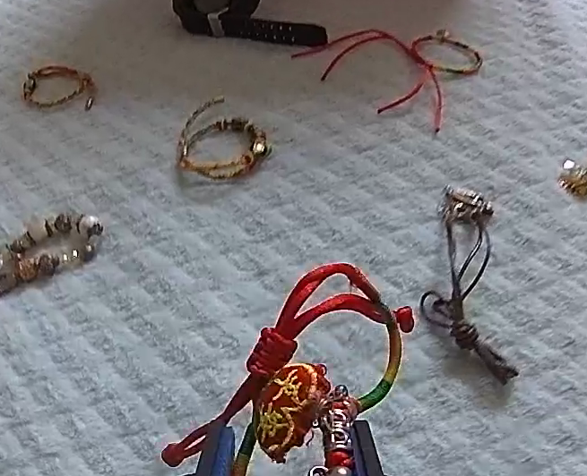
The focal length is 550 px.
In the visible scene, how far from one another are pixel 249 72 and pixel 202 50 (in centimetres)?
5.2

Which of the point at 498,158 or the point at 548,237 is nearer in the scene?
the point at 548,237

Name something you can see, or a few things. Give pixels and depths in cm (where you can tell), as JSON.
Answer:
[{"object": "red string bracelet", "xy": [424, 62]}, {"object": "brown cord", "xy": [461, 293]}, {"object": "small gold charm", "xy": [578, 173], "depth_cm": 28.9}, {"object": "embroidered red charm", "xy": [287, 413], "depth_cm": 11.1}]

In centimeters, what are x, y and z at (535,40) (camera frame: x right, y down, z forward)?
(18.4, -15.7, 37.8)

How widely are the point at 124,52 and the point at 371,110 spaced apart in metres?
0.20

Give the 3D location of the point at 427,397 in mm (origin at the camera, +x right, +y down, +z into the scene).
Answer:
(56, 65, 217)

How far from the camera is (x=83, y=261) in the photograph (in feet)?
0.91

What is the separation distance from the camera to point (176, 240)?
27.6cm

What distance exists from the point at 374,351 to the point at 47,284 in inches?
6.71

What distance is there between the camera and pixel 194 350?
0.24 metres

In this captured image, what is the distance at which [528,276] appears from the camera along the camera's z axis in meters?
0.25

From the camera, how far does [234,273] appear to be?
26.4cm

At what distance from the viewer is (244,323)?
0.24m

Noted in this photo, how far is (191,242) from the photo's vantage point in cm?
27.5

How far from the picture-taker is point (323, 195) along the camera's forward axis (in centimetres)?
28.9

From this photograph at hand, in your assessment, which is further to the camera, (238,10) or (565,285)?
(238,10)

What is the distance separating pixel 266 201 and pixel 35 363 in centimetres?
14.3

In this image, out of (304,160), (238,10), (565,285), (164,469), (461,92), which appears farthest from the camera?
(238,10)
